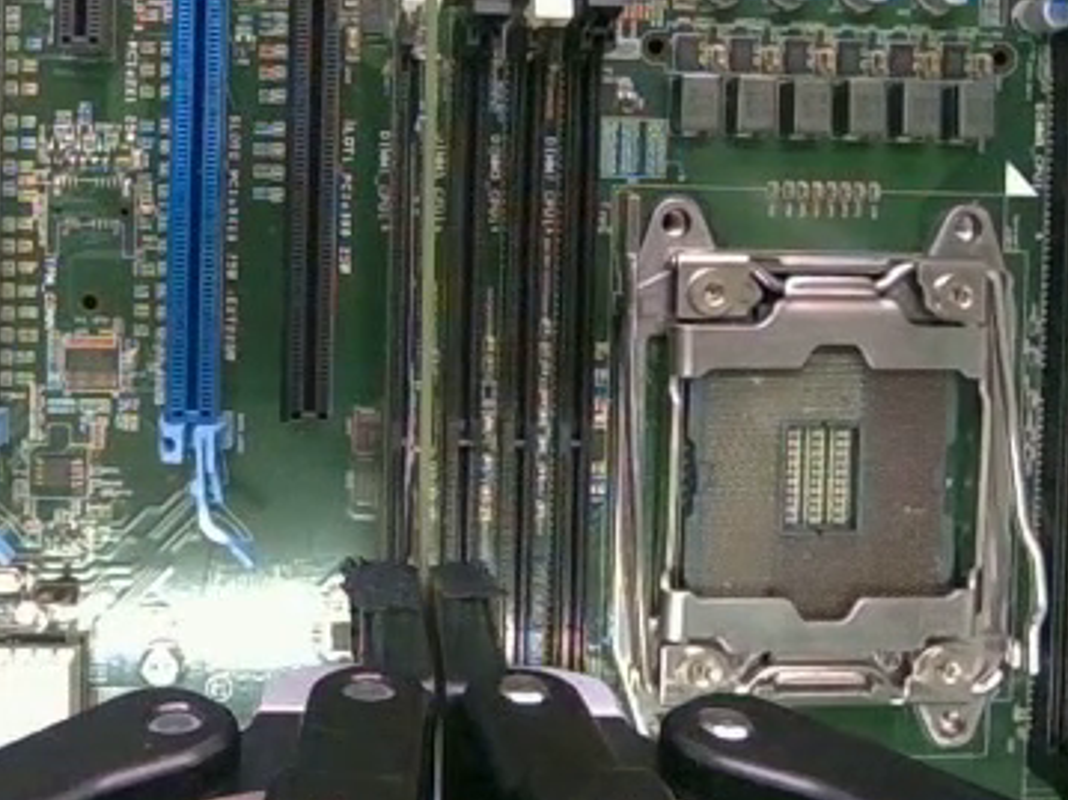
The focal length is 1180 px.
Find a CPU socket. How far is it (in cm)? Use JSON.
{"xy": [822, 524], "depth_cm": 21.9}
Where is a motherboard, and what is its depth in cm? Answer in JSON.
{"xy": [233, 159], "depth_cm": 21.6}
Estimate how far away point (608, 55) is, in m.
0.218
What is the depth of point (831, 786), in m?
0.094
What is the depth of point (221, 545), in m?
0.216
